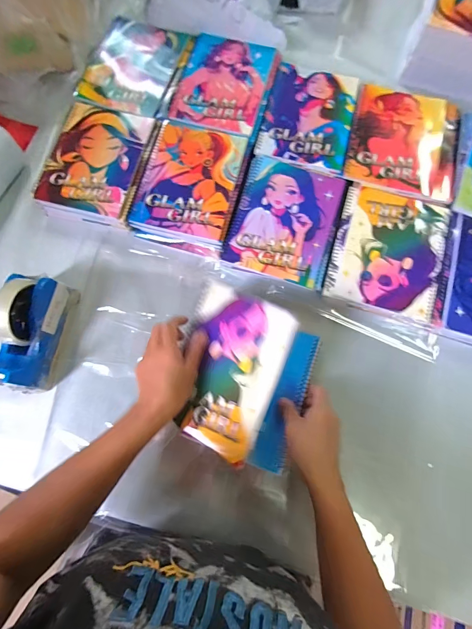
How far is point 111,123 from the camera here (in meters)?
0.563

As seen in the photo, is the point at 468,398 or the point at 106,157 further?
the point at 106,157

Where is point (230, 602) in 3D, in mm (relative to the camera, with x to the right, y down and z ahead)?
(-4, 212, 240)

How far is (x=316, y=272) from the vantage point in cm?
49.4

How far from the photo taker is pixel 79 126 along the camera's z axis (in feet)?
1.836

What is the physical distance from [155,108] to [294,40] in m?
0.341

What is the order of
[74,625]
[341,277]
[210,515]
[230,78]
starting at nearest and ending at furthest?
[74,625] → [210,515] → [341,277] → [230,78]

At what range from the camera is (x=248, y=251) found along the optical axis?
49.8cm

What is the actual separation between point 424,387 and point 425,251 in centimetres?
20.7

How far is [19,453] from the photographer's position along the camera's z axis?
506mm

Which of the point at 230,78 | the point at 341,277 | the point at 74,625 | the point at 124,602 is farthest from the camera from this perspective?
the point at 230,78

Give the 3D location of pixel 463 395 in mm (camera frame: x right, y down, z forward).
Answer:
(340, 121, 489)

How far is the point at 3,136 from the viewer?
51.7 centimetres

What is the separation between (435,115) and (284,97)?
0.258 metres

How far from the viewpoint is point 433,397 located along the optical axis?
49.4cm

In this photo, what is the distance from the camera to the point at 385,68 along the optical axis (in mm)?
663

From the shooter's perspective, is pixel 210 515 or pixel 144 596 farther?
pixel 210 515

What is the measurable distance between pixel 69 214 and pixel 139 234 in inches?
4.79

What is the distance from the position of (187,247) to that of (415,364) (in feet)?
1.316

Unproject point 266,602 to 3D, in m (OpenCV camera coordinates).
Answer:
(0.023, 0.221, 0.250)

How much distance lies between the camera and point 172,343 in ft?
1.373

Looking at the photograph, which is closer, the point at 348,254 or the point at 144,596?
the point at 144,596

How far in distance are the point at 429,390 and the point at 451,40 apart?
22.36 inches
